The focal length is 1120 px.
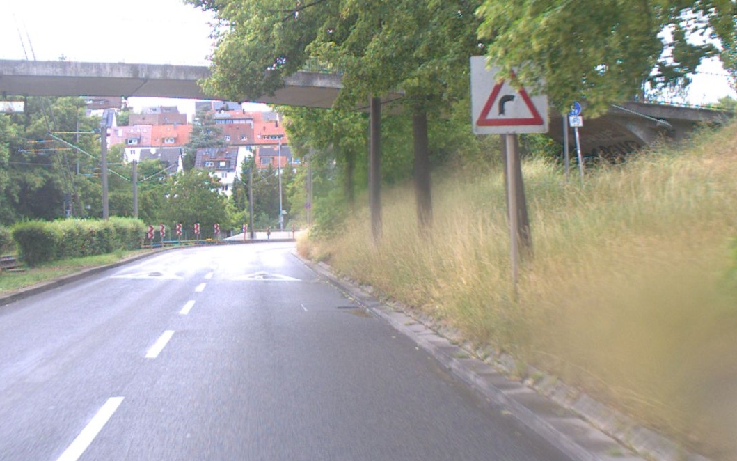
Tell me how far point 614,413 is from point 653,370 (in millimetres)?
527

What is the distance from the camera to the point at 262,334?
1435cm

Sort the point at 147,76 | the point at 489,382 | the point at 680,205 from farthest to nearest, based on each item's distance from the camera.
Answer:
the point at 147,76 → the point at 680,205 → the point at 489,382

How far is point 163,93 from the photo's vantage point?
35500 millimetres

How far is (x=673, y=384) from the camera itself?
693cm

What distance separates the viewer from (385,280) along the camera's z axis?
2117cm

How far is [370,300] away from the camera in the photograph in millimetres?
20333

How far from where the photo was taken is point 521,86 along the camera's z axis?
13337 mm

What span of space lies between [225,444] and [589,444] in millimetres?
2348

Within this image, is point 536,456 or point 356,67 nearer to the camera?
point 536,456

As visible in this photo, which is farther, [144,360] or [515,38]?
[144,360]

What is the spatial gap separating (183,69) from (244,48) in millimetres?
13237

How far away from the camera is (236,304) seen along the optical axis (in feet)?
63.5

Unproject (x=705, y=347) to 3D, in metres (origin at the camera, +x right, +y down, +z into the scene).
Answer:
(1.83, 0.61, 6.26)

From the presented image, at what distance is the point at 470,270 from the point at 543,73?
2.55 m

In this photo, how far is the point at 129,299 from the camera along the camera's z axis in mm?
20506

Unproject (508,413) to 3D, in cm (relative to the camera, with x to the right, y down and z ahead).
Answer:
(106, 134, 869)

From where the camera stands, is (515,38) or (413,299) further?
(413,299)

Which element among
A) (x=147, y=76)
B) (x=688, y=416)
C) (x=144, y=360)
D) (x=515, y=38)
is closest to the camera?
(x=688, y=416)

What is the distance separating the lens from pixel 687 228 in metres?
14.6

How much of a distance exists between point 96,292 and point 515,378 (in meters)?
14.2

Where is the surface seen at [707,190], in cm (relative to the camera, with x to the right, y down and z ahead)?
(533, -60, 1810)

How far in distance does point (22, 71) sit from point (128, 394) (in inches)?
868
